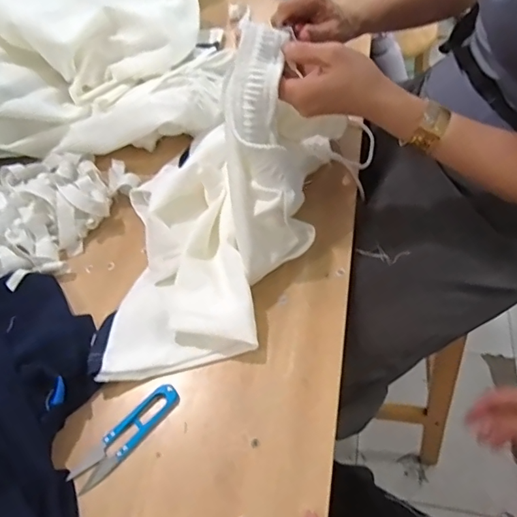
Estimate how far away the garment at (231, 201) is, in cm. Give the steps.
Endpoints: (282, 66), (90, 358)
Actual size ≈ 37.2 cm
Apparent size = √((282 − 90)² + (358 − 66)²) = 349 px
Focal length ≈ 470 px
Depth = focal length × actual size / apparent size = 470 × 37.2 / 349 = 50.1 cm
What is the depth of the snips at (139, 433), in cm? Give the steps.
Endpoints: (72, 480), (172, 385)
Actual size ≈ 13.1 cm
Apparent size = √((172 − 72)² + (480 − 385)²) = 138 px
Depth = focal length × actual size / apparent size = 470 × 13.1 / 138 = 44.6 cm
